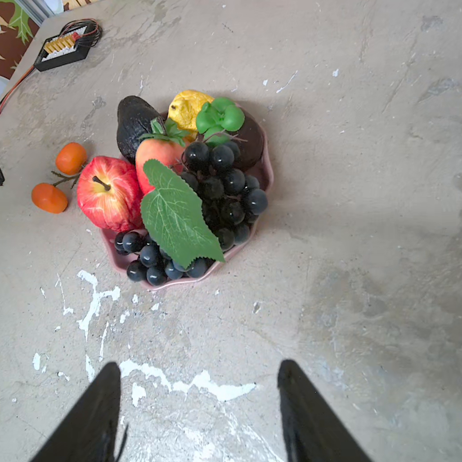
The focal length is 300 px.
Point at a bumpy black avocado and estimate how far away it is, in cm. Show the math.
Position in the image: (135, 113)
Endpoints: (117, 145), (147, 103)
Span in pixels = sqrt((147 - 117)^2 + (145 - 103)^2) = 52 px
Physical span: about 5.1 cm
Distance from the camera = focal length * physical span / span in pixels = 300 * 5.1 / 52 = 29.4 cm
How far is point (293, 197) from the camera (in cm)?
27.1
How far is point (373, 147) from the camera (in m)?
0.255
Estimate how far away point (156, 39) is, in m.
0.471
